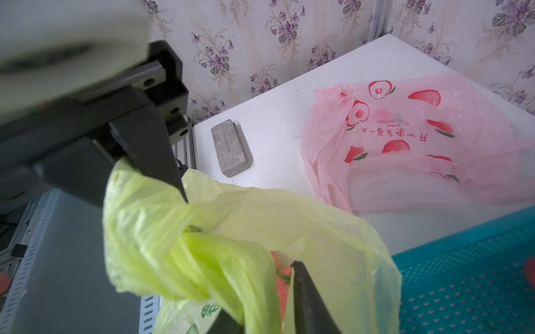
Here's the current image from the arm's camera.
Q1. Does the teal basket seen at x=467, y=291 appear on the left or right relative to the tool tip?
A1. Right

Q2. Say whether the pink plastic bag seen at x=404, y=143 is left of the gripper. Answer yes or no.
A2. No

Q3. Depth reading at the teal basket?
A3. Approximately 11 in

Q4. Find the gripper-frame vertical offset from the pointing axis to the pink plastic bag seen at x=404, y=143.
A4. Down: 2 in

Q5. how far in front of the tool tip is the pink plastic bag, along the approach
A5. Approximately 13 in

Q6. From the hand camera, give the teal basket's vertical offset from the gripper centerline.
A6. Down: 7 in

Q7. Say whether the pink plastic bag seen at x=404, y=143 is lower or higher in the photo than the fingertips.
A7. Higher

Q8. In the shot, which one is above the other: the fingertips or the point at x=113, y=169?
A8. The point at x=113, y=169

